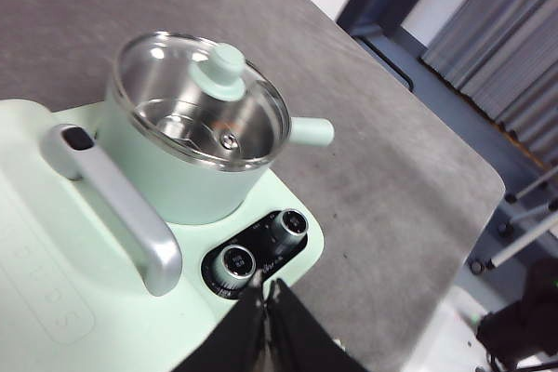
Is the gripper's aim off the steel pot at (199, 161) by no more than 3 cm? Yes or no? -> no
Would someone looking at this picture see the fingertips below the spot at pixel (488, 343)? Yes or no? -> no
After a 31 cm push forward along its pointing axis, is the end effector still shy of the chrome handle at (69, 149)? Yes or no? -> no
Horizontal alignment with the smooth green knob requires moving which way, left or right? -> left
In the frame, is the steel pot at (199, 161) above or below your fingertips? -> above
